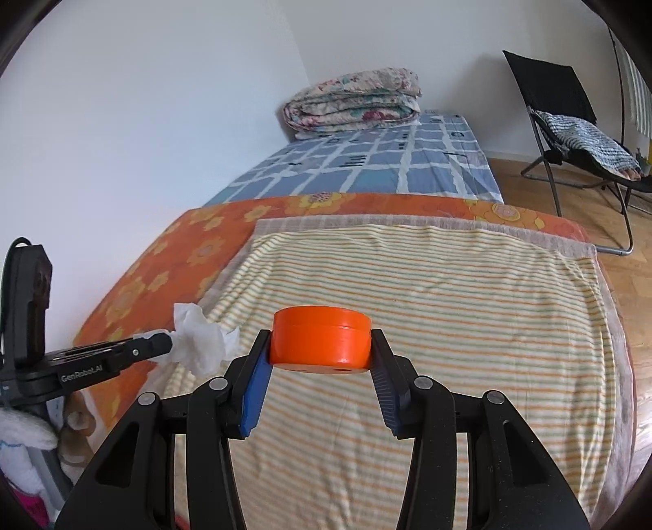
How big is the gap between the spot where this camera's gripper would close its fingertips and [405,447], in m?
0.141

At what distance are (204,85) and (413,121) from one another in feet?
3.301

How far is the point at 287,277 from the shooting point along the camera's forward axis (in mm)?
363

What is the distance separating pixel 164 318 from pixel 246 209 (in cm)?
36.0

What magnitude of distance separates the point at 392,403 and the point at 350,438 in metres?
0.158

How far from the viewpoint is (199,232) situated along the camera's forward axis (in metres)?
0.627

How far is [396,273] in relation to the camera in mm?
316

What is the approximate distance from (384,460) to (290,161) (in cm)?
103.3

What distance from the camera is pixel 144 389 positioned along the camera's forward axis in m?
0.269

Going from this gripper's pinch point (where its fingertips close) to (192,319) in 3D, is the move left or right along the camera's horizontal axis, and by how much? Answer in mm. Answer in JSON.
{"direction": "left", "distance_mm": 117}

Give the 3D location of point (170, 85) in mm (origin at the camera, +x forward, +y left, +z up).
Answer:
(631, 576, 713)

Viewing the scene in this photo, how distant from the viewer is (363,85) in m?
0.942

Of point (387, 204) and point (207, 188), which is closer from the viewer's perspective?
point (387, 204)

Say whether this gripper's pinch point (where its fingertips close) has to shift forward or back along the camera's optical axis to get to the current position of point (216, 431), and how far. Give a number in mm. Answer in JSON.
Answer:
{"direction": "back", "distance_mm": 78}

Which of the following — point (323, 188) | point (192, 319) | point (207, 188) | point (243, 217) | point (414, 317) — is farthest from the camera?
point (207, 188)

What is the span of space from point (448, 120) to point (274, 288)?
4.398 feet

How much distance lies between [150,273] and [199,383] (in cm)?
43.8

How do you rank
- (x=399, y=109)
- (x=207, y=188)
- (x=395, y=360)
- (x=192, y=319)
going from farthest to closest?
(x=399, y=109) → (x=207, y=188) → (x=192, y=319) → (x=395, y=360)

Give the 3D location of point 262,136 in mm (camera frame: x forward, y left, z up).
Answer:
(1133, 300, 688)

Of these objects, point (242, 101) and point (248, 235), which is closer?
point (248, 235)

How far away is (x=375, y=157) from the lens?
2.514ft

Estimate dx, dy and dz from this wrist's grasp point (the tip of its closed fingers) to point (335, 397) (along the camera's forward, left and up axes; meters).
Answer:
(0.092, -0.013, -0.085)

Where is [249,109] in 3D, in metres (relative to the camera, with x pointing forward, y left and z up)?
(1.024, 0.353, 0.804)

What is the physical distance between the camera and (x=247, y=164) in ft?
3.558

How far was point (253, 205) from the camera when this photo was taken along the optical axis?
0.644m

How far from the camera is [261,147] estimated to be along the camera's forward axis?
114.1cm

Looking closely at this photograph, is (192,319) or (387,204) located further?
(387,204)
